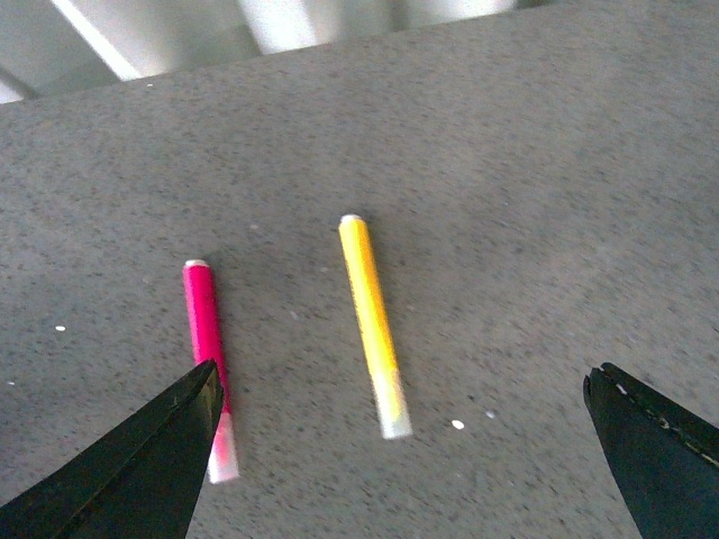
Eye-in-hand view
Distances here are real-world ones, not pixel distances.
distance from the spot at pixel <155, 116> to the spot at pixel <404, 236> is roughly 0.220 m
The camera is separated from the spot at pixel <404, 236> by 0.283 m.
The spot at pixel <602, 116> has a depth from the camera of 0.289 m.
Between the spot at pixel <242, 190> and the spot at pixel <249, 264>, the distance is 0.057 m.
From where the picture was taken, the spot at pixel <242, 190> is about 0.313 m away.
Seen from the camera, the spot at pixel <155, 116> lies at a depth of 0.345 m.
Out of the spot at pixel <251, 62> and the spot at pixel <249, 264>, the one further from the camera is the spot at pixel <251, 62>.
